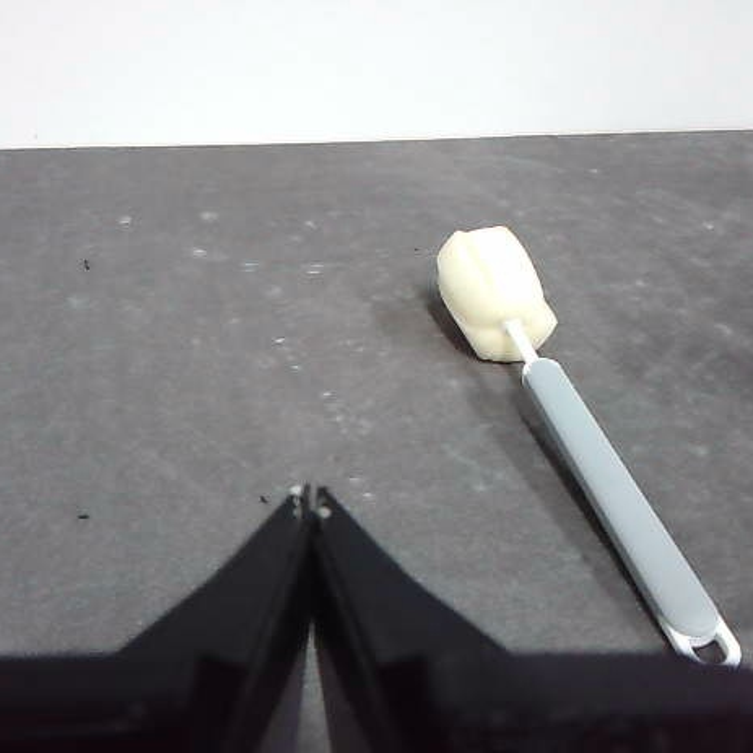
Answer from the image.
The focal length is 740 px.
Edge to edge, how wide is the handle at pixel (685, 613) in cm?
2.0 centimeters
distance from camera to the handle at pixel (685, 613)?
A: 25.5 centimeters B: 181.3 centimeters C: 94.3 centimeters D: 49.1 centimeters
A
